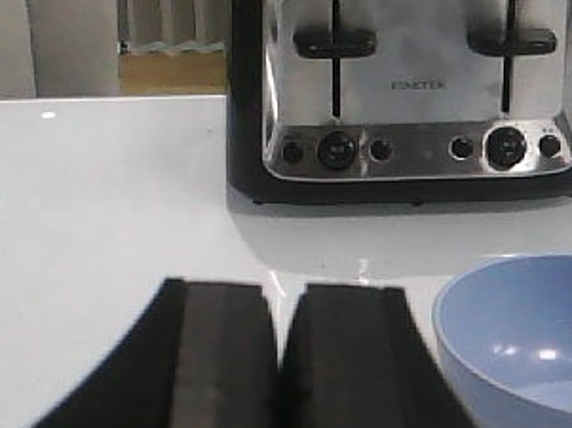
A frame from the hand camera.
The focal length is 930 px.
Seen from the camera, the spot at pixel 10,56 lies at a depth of 167.8 cm.
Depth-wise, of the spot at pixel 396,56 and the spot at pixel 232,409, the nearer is the spot at pixel 232,409.
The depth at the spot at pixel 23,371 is 48.0 cm.
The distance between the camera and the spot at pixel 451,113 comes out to 62.9 cm.
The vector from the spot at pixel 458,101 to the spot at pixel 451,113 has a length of 0.9 cm.
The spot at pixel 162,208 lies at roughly 66.8 cm from the camera.
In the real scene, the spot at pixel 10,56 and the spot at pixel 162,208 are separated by 112.7 cm, point to point.
